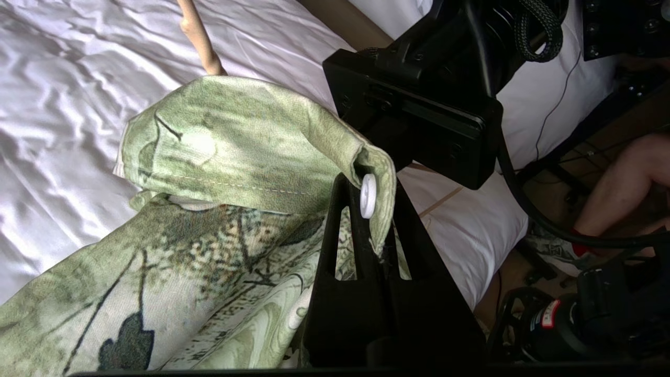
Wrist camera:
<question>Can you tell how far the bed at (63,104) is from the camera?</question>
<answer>0.452m</answer>
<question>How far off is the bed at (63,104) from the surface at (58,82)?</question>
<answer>0.043m</answer>
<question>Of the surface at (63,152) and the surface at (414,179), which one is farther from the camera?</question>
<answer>the surface at (414,179)</answer>
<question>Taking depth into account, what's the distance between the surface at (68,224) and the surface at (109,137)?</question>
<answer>0.126m</answer>
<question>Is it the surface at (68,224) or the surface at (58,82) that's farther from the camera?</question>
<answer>the surface at (58,82)</answer>
